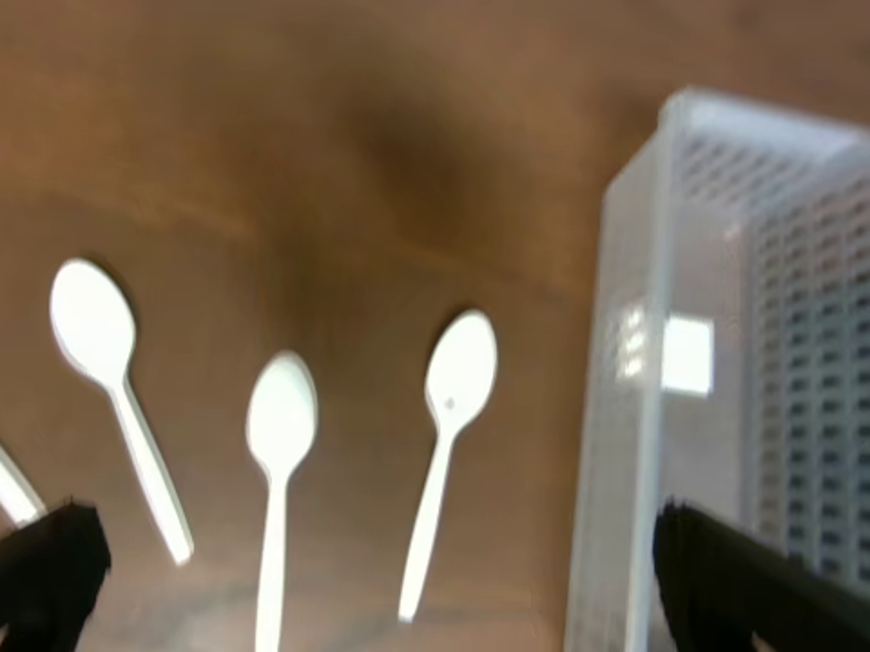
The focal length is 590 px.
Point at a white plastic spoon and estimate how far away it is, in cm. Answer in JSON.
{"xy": [281, 410], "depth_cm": 32.8}
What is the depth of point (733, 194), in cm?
36.8
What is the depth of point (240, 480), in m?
0.323
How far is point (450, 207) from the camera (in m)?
0.371
